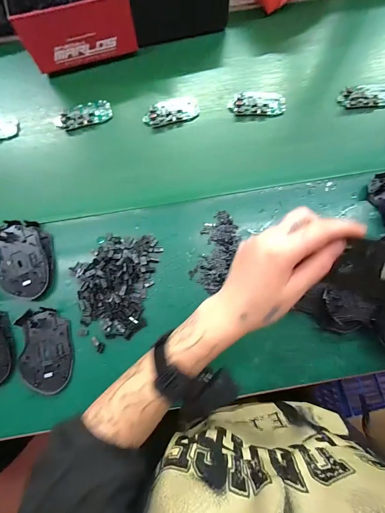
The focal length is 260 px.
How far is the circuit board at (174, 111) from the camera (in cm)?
46.2
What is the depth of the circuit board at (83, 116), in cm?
45.7
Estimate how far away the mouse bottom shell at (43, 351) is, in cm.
36.5
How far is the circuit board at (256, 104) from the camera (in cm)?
46.3
